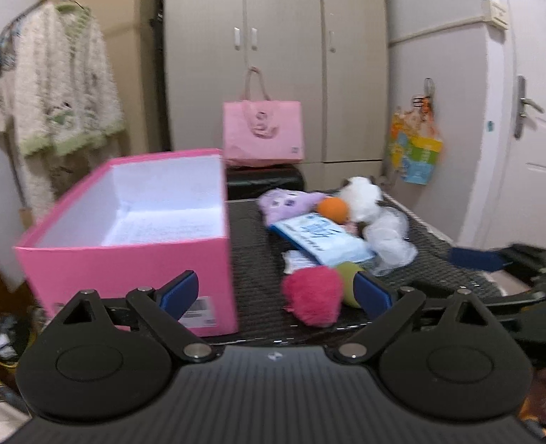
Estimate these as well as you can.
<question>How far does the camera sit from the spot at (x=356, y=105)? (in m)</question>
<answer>1.135 meters</answer>
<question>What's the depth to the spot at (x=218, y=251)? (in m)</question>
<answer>0.185 meters</answer>
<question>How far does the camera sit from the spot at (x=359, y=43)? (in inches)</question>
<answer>38.9 inches</answer>
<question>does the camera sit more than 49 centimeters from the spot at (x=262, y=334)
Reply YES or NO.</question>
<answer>NO</answer>
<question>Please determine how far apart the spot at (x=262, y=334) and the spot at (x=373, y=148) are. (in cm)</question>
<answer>124.2 centimeters</answer>
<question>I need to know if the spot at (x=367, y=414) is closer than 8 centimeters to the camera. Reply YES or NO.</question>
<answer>YES</answer>
